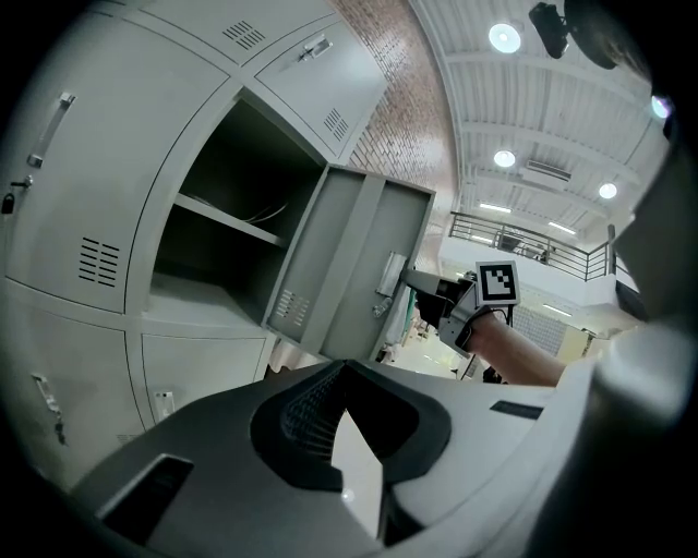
Find the distance between the point at (472, 318) and the camera. Give it in mm.
~202 millimetres.

Measure how much further back the point at (469, 177) is relative to the point at (200, 264). Give it in mm.
~3554 millimetres.

depth check: the point at (411, 227) vs the point at (199, 234), which is farther
The point at (199, 234).

